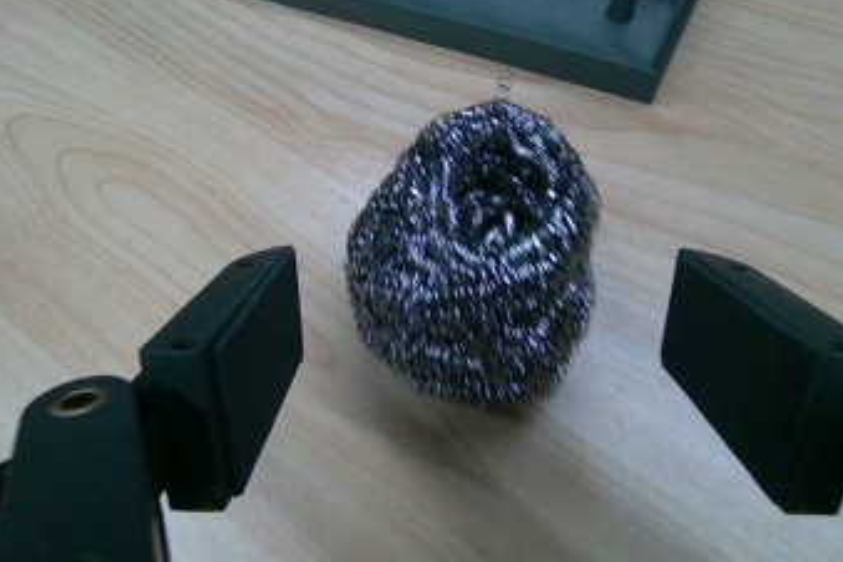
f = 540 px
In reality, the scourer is 5.3 cm wide.
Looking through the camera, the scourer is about 10.2 cm away.
